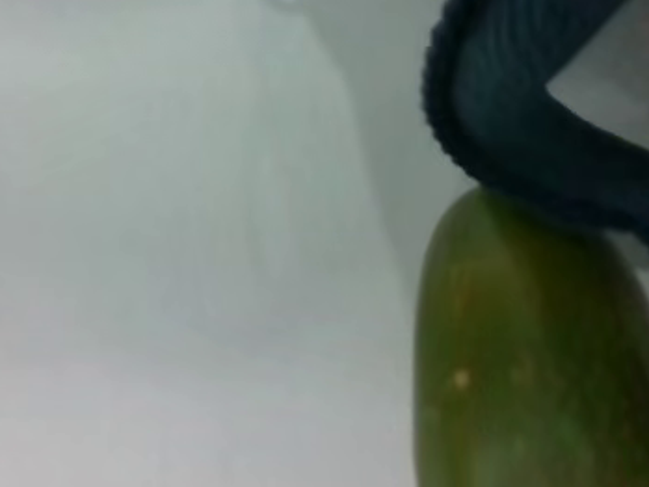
direct distance point (x=160, y=223)–the cucumber at (x=556, y=445):
0.095 meters
greater camera distance (point (x=160, y=223), the cucumber at (x=556, y=445)):
point (x=160, y=223)
point (x=229, y=244) depth (from camera):
0.228 meters
depth of point (x=12, y=422):
0.226 meters
point (x=233, y=114) ↔ point (x=12, y=422) distance:
0.077 meters
depth reading for point (x=233, y=114):
0.233 meters
Euclidean distance point (x=157, y=409) to point (x=229, y=244):
0.036 meters
distance camera to point (x=237, y=197):
0.229 meters
